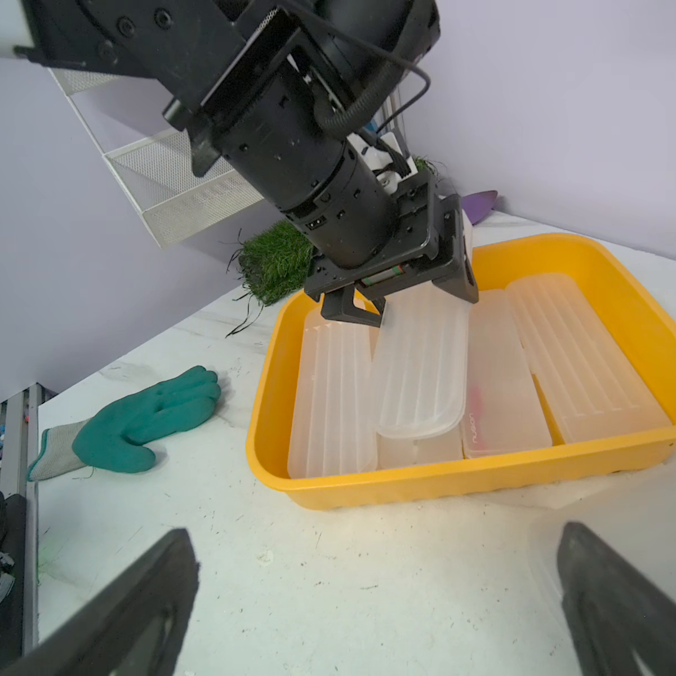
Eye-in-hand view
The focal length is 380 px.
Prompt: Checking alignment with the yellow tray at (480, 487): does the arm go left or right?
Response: right

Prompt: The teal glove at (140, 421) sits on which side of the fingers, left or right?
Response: left

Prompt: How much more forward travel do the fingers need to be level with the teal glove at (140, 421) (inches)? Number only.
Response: 11.1

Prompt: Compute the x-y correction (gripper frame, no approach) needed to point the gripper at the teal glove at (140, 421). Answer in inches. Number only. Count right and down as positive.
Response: [-10.5, 7.6]

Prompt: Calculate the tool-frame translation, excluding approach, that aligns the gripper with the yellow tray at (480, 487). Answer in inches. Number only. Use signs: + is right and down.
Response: [3.4, 5.9]

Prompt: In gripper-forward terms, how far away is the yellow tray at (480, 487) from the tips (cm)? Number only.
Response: 15.5

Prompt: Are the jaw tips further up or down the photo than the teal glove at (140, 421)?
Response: down

